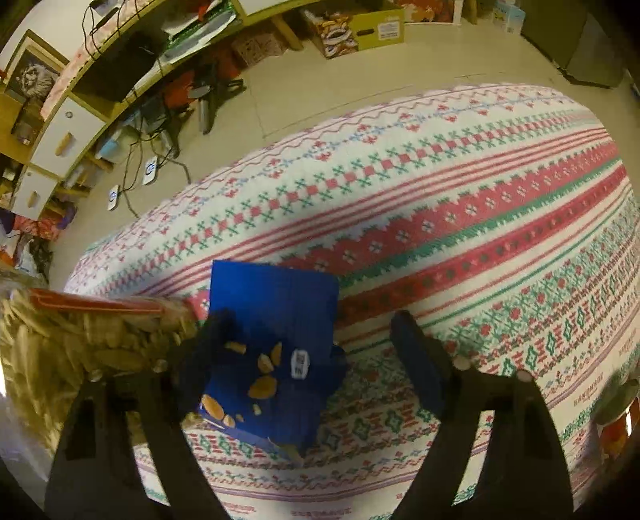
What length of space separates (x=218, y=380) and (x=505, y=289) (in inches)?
5.73

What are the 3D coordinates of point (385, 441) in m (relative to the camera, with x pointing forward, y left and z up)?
(0.095, -0.040, -0.099)

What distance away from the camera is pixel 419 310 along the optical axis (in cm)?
10.5

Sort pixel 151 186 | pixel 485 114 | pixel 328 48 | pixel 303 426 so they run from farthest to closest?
pixel 151 186
pixel 328 48
pixel 485 114
pixel 303 426

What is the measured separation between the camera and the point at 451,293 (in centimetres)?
10.2

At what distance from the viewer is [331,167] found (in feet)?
0.42

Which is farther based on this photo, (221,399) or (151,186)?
(151,186)

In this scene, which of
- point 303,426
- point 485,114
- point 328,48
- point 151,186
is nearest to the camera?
point 303,426

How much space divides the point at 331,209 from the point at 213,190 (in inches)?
3.07

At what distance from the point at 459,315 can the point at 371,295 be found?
0.151 ft

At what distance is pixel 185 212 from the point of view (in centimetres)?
14.7

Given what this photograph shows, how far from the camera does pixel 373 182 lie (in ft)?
0.40

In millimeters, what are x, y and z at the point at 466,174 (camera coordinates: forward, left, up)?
(109, -86, 42)

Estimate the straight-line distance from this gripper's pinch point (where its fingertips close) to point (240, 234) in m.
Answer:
0.06

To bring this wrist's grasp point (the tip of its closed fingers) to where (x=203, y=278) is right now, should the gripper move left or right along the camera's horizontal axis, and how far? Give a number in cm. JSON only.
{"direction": "left", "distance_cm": 6.2}

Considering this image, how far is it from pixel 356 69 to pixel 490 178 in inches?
24.33

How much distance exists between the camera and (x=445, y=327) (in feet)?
0.33

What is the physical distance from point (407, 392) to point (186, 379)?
9.8 centimetres

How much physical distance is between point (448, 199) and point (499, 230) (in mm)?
34

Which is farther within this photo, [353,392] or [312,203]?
[312,203]

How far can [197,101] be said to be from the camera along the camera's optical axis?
0.56 metres

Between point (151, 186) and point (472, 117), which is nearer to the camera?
point (472, 117)

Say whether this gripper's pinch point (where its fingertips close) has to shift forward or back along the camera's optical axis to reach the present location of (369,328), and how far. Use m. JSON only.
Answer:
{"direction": "back", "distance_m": 0.021}

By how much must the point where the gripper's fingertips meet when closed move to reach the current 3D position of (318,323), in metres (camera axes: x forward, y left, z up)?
(-0.034, -0.004, 0.006)

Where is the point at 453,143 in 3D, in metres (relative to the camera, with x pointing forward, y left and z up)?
(0.113, -0.083, 0.062)

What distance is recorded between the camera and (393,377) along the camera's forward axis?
0.10 meters

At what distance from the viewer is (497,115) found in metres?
0.11
